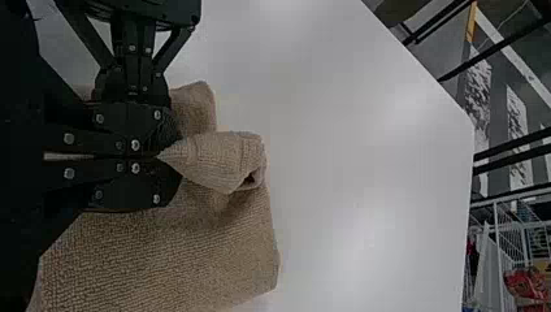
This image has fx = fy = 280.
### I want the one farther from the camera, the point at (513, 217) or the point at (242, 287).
The point at (513, 217)

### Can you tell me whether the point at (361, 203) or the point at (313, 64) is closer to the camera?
The point at (361, 203)

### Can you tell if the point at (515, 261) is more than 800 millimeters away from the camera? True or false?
True

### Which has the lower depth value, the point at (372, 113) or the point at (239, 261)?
The point at (239, 261)

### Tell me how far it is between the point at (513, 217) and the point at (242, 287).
2667 millimeters

